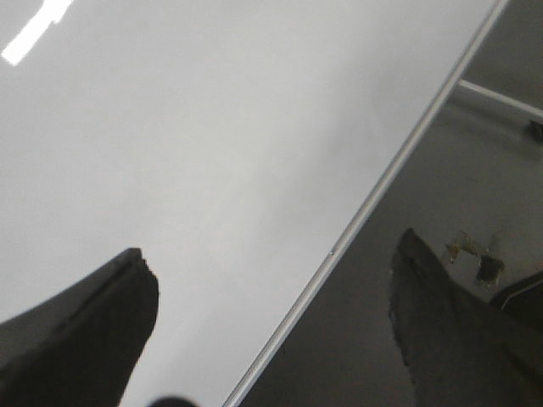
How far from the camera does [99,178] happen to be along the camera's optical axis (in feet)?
1.04

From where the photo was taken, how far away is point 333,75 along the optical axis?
0.40 metres

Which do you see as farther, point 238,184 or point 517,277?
point 517,277

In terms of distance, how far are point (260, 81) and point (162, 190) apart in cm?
12.4

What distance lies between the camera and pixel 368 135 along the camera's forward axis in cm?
43.2

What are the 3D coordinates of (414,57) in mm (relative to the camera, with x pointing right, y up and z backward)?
(149, 135, -440)

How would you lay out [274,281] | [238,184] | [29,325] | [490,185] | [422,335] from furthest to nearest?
[490,185], [274,281], [238,184], [422,335], [29,325]

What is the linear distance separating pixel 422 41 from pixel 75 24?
13.08 inches

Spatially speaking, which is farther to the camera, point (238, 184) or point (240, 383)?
point (240, 383)

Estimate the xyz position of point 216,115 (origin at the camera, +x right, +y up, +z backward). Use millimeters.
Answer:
(-46, 59, -349)

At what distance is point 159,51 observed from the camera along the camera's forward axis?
31.8cm

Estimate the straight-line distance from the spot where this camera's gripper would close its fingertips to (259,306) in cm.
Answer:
30.2

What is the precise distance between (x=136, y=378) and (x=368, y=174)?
0.962 ft

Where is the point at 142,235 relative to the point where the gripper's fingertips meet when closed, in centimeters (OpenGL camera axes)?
(-10.5, -0.7, -22.5)

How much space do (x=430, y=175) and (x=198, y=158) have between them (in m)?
0.83

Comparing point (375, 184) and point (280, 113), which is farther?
point (375, 184)

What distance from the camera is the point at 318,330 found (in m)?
0.93

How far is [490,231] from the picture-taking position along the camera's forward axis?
0.96 meters

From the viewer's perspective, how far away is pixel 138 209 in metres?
0.34

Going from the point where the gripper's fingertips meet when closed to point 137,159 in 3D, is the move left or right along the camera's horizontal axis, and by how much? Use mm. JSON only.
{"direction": "left", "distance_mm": 105}

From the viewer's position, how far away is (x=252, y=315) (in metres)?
0.40

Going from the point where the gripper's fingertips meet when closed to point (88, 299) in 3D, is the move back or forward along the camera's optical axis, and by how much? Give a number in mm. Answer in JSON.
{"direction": "back", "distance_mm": 33}

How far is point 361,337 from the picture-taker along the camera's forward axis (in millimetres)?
910

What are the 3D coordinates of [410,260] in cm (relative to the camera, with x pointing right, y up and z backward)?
(3.5, -1.9, -10.7)

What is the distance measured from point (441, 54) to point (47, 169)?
400 mm

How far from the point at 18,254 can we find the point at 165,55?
181 mm

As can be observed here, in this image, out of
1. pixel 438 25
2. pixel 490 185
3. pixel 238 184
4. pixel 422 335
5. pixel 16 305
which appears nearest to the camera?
pixel 422 335
